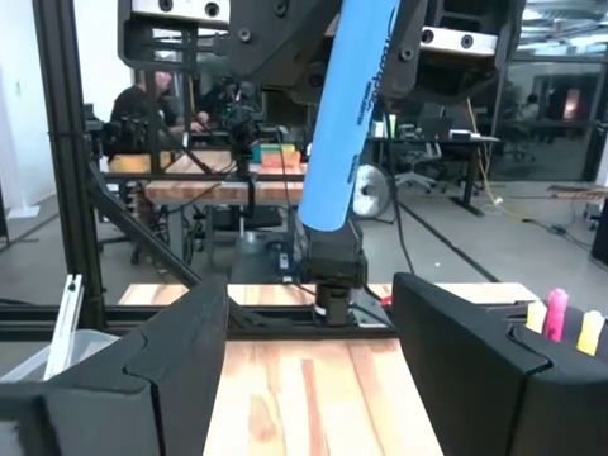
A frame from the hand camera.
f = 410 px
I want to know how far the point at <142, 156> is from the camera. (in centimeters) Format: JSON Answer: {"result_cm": 180.0}
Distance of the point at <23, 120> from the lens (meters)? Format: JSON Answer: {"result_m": 3.512}
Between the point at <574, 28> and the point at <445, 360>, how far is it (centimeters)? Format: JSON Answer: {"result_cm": 600.7}
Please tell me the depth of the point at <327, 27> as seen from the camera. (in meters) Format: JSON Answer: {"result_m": 0.137}
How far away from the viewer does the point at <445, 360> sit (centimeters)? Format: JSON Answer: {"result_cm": 8.3}
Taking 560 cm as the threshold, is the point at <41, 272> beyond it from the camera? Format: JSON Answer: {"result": false}
